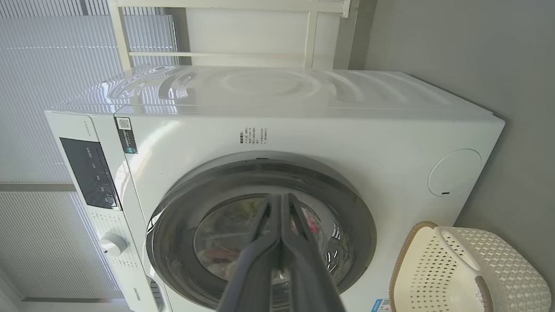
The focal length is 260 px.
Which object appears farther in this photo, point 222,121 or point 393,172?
point 393,172

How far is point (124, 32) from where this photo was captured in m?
0.936

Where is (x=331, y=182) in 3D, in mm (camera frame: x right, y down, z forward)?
(89, 43, 418)

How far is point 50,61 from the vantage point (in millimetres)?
1019

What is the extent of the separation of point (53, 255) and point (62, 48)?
1217mm

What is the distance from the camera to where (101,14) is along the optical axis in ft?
3.162

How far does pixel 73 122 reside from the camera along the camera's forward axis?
1.354ft

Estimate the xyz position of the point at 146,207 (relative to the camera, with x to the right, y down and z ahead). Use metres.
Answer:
(-0.250, 0.100, 0.489)

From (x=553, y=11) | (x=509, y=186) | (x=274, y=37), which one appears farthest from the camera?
(x=274, y=37)

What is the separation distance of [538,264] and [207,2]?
1.113 metres

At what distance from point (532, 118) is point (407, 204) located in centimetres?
24.3

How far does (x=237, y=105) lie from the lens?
44.2cm

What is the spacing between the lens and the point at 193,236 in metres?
0.519

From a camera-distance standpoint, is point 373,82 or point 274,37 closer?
point 373,82

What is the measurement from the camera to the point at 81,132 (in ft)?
1.378

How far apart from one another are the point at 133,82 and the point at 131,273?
1.445ft

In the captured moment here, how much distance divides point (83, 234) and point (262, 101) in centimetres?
151.6

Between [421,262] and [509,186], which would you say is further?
[421,262]

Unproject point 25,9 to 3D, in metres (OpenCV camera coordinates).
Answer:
(-0.977, -0.572, 0.932)

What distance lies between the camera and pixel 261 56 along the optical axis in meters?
1.040

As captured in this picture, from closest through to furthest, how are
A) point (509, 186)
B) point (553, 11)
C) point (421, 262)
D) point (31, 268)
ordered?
point (553, 11) < point (509, 186) < point (421, 262) < point (31, 268)

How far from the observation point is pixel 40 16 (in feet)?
3.107

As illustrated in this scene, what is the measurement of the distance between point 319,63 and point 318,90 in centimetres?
60.4
